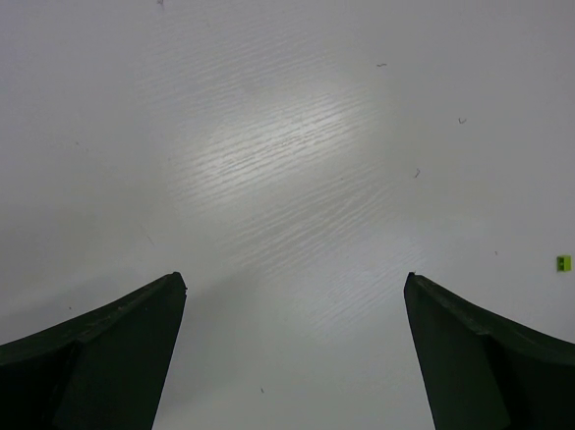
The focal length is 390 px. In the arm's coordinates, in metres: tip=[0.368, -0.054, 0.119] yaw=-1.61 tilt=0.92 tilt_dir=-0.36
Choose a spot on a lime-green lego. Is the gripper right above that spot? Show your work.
Lime-green lego: pixel (563, 259)
Where the gripper would land: (235, 261)
Gap right in the picture ~ 0.336 m
Gap up in the picture ~ -0.012 m
Picture right, in the arm's axes = (cos(yaw), sin(yaw)) = (cos(-1.61), sin(-1.61)) = (-0.039, -0.999)
Picture up, in the arm's axes = (-sin(yaw), cos(yaw)) = (0.999, -0.039)
Move = gap right * picture right + gap up * picture up = 0.336 * (-0.039, -0.999) + (-0.012) * (0.999, -0.039) = (-0.025, -0.335) m
New position = tip + move = (0.368, -0.054) + (-0.025, -0.335) = (0.343, -0.389) m
Distance to move = sqrt((-0.025)**2 + (-0.335)**2) = 0.336 m
Lined up (within 0.02 m)? 0.336 >= 0.02, so no
